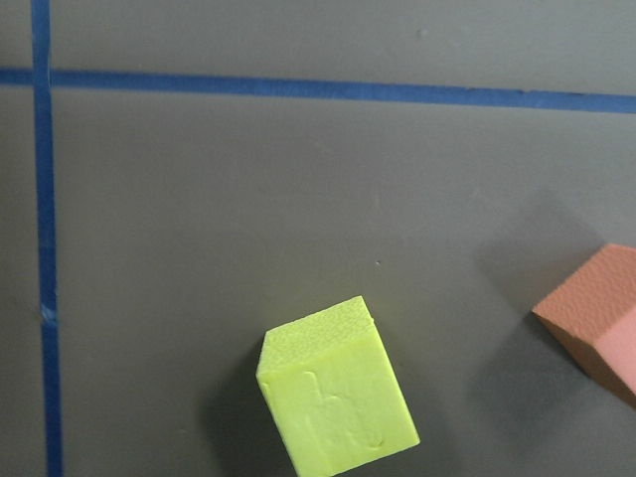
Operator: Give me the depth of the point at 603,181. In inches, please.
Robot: 10.5
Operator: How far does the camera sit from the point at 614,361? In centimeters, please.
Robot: 21.7
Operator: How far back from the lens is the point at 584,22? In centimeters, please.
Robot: 25.7
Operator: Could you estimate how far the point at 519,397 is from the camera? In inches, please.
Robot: 11.1
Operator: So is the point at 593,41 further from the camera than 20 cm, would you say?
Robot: Yes.
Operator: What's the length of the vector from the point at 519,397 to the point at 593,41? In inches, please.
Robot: 8.3
